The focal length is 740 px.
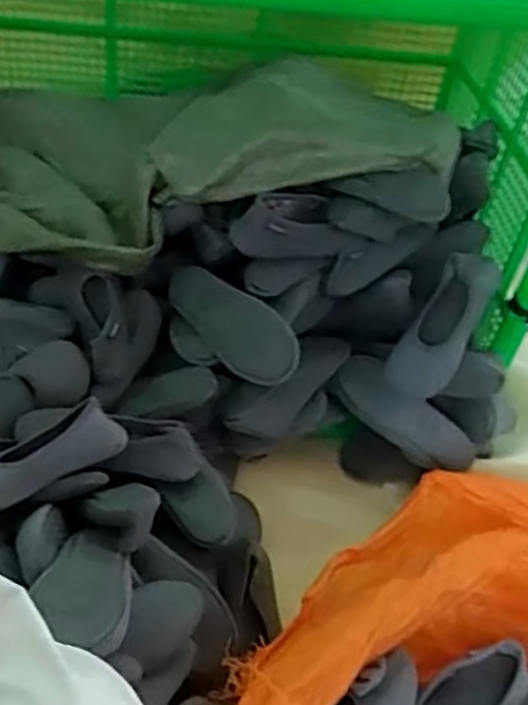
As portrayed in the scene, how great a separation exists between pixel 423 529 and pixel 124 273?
1.807 ft

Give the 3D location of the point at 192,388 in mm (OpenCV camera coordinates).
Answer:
(-100, 50, 1020)

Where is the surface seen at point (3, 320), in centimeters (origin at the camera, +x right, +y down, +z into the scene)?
(-38.1, -4.6, 105.8)

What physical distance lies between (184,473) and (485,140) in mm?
661

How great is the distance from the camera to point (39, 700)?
0.433 meters

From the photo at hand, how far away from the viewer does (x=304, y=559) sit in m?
1.039

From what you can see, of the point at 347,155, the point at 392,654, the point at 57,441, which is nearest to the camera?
the point at 392,654

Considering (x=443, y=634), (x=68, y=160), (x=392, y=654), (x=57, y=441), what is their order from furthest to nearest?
(x=68, y=160), (x=443, y=634), (x=57, y=441), (x=392, y=654)

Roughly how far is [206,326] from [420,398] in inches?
12.50

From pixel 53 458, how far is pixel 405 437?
510 millimetres

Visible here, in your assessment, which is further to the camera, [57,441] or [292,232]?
[292,232]

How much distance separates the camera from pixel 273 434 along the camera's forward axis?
1040mm

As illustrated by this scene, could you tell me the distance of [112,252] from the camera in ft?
3.448

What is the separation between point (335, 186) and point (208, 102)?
0.795 feet

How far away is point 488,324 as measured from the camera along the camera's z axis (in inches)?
45.07

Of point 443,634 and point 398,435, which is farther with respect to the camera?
point 398,435

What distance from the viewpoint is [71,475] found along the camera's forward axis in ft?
2.800

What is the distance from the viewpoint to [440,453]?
109.1 cm

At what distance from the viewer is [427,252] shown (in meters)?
1.066

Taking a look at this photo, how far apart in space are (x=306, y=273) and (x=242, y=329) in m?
0.124

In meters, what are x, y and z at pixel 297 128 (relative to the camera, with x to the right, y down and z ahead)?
(0.043, -0.299, 1.022)

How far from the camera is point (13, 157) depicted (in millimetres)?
1245
